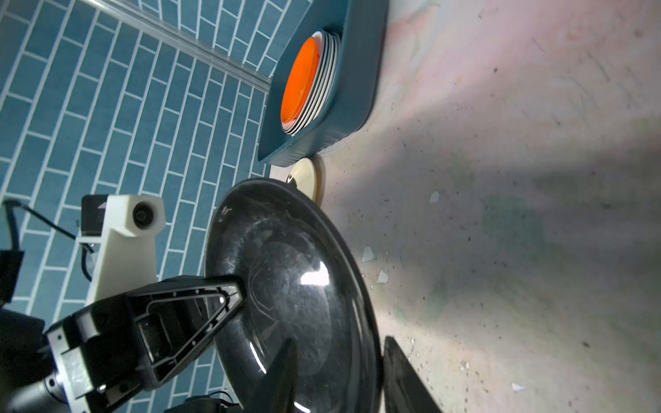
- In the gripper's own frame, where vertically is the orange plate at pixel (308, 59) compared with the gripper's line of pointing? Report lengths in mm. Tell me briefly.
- Offset is 134 mm up.
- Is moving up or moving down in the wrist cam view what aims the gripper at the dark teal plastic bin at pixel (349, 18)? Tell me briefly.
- Up from the camera's view.
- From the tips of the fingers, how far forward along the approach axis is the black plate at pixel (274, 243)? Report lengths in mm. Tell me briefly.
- Estimated 62 mm.
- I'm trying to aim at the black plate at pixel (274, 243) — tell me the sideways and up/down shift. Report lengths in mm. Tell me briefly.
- Correction is 37 mm left and 8 mm up.
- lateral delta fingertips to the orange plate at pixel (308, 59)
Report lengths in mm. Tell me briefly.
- About 42 mm left.
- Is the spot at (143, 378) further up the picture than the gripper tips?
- No.
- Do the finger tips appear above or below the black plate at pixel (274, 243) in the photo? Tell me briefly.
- The finger tips appear below the black plate at pixel (274, 243) in the photo.
